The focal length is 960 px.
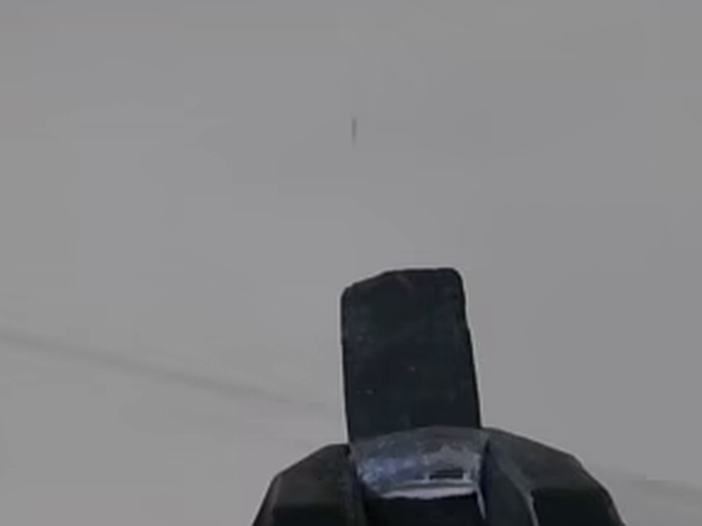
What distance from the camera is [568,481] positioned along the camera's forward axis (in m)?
0.078

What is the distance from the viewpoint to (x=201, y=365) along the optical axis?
20.3 cm

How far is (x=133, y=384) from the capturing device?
0.653 feet

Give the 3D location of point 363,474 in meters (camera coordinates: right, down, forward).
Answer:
(0.001, 0.020, 0.089)

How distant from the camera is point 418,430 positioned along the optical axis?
0.095m

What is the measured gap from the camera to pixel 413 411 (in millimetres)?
98

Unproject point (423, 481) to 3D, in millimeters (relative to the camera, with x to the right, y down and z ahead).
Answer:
(7, 20, 87)

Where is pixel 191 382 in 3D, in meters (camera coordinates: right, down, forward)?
(-0.034, 0.025, 0.200)

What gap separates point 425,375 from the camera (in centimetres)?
10.1

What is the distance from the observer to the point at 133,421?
0.630ft

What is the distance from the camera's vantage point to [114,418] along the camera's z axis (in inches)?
7.59

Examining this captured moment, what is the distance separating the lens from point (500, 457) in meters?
0.086
